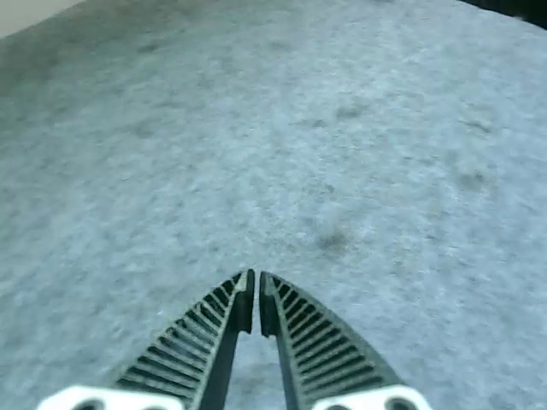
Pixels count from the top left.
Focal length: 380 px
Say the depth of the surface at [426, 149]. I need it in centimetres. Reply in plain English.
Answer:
Looking through the camera, the surface at [426, 149] is about 25.3 centimetres away.
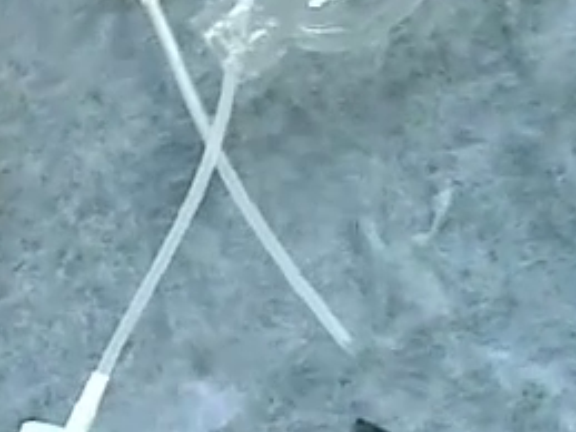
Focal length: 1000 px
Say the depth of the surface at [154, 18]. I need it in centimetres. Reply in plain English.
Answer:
Looking through the camera, the surface at [154, 18] is about 23.4 centimetres away.
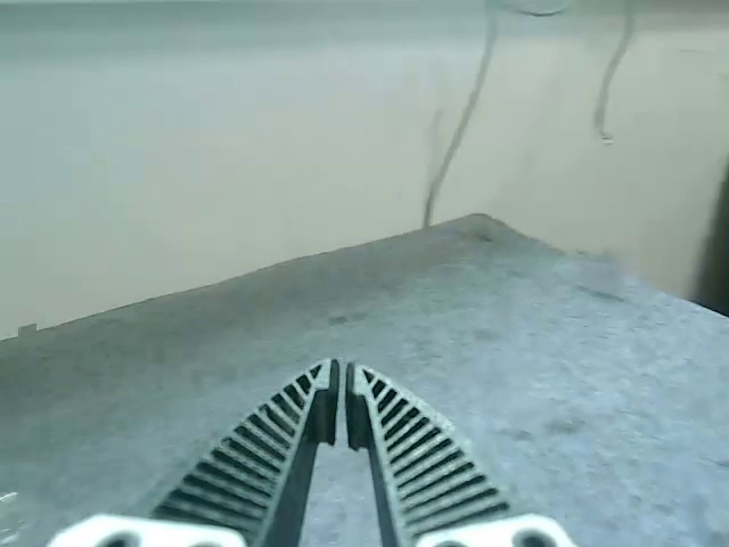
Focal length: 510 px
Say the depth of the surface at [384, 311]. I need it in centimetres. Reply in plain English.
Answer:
Looking through the camera, the surface at [384, 311] is about 42.6 centimetres away.
